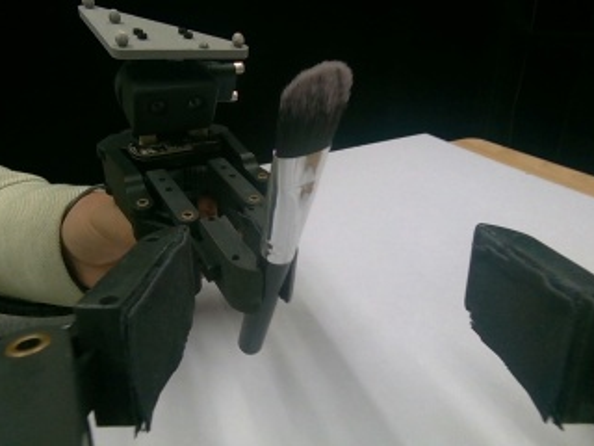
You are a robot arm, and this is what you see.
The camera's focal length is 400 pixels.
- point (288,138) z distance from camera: 3.9 in
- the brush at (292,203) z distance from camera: 4.4 in
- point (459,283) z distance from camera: 12.4 in
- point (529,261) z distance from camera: 2.9 in
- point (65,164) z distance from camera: 35.9 in
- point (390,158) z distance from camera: 22.4 in
